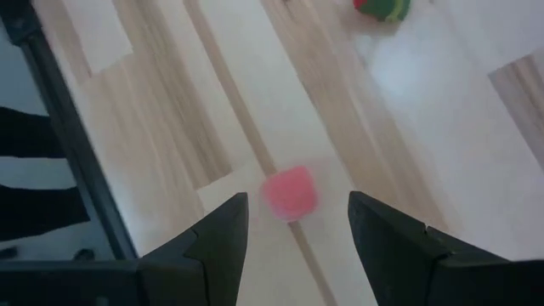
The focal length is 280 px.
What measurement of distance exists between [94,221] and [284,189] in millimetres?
134

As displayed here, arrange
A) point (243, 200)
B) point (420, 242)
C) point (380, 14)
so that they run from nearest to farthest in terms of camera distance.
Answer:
point (420, 242) < point (243, 200) < point (380, 14)

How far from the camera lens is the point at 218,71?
6.93 inches

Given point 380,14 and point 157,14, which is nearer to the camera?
point 380,14

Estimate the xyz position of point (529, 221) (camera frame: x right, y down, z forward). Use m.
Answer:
(0.141, 0.037, 0.151)

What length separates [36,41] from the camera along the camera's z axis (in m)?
0.193

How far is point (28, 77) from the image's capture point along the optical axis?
19.4 cm

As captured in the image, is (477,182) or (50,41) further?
(50,41)

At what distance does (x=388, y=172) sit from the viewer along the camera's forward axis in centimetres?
15.6

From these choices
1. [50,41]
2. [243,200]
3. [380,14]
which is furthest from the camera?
[50,41]

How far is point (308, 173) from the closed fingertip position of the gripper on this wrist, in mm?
54

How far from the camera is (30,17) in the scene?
19.4 cm

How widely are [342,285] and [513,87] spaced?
0.149 m

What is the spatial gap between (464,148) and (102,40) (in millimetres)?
240

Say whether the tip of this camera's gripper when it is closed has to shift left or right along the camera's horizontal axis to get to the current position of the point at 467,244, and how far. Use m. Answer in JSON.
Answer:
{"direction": "right", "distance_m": 0.035}

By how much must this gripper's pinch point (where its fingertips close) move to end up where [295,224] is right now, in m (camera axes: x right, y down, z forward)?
(0.003, 0.024, 0.060)

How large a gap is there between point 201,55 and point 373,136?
119 mm

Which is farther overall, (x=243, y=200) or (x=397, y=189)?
(x=397, y=189)

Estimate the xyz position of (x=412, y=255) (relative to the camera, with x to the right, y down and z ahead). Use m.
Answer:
(0.033, 0.024, 0.064)

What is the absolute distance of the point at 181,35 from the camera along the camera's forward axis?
0.179m

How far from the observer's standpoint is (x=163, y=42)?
0.181m

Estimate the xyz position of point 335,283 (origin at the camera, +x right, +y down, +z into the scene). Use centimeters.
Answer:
(3.7, 7.8, 16.6)

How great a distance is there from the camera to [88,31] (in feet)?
0.620

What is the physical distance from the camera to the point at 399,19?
149 millimetres

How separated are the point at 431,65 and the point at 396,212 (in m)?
0.109

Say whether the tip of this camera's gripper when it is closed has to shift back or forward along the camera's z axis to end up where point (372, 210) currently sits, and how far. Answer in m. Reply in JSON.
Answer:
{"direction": "back", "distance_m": 0.024}

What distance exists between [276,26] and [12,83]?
0.192m
